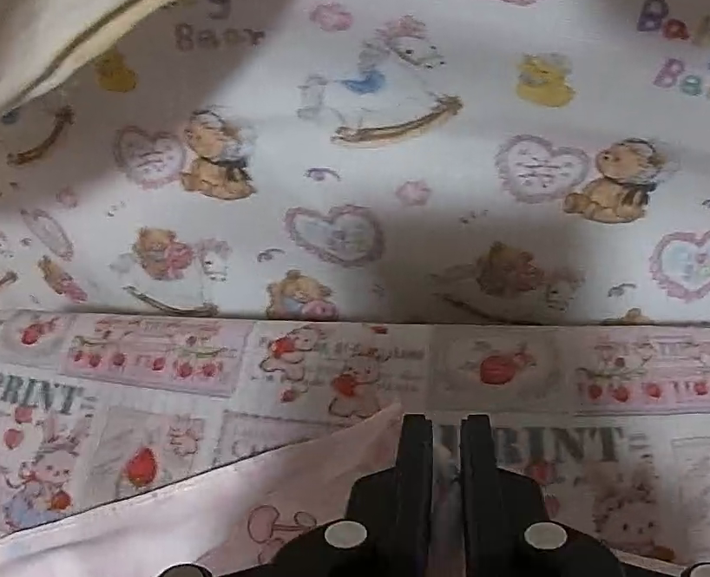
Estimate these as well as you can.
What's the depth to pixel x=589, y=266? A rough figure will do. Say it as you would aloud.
seventeen centimetres

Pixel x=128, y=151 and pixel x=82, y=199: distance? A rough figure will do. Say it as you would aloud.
three centimetres

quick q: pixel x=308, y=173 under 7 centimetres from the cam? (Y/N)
N

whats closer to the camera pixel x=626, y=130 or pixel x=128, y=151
pixel x=626, y=130

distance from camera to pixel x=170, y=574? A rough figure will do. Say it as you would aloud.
seven centimetres

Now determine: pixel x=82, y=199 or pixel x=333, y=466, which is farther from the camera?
pixel x=82, y=199

